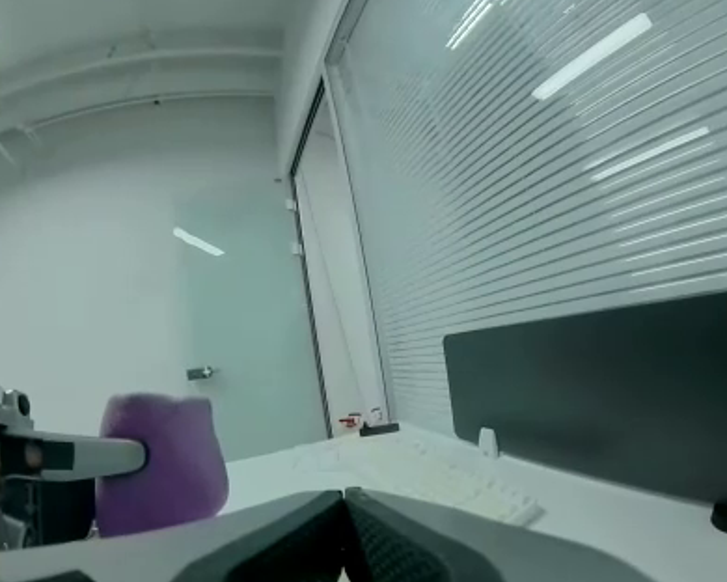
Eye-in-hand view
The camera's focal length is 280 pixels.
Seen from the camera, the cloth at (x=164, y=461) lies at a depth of 0.156 m.
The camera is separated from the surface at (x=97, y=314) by 1.497 m.
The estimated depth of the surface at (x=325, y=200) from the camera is 2.353 m.
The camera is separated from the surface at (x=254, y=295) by 1.839 m.
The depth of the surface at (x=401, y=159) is 0.818 m.
